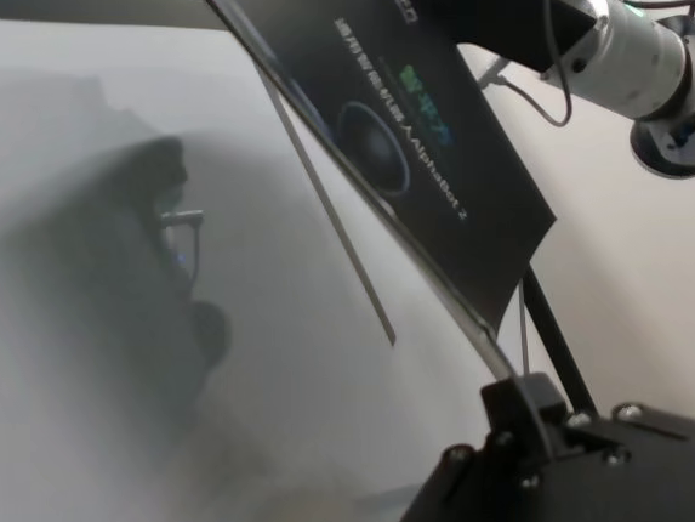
[request] Check: pixel (199, 270) nearer than 35 cm to camera? True or false?
[reply] true
[request] What's the length of the vector from pixel (170, 289) to pixel (91, 287)? Reply in plain English.
[reply] Looks like 3.7 cm.
[request] Is it pixel (170, 289) or pixel (379, 333) that's farther from the camera? Reply in plain English.
[reply] My answer is pixel (379, 333).
[request] depth of pixel (79, 211)
Reply in plain English.
[reply] The camera is 20.4 cm from pixel (79, 211).
